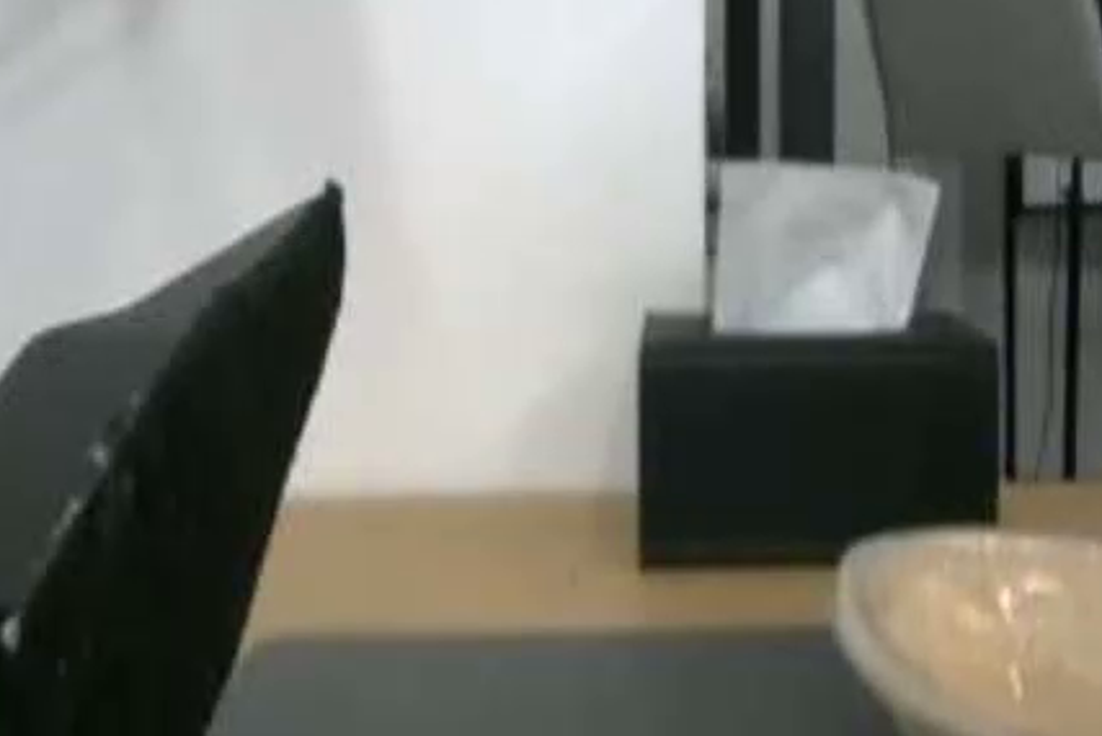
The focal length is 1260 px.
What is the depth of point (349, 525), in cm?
75.1
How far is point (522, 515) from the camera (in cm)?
77.0
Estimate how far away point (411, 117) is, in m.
0.81
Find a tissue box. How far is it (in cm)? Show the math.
Pixel: (791, 450)
Edges: (641, 441), (997, 441)
Span in pixels = 997 - 641 = 356 px
Actual span ≈ 19.2 cm
Distance from the camera = focal length · actual span / span in pixels = 1260 · 19.2 / 356 = 68.0 cm
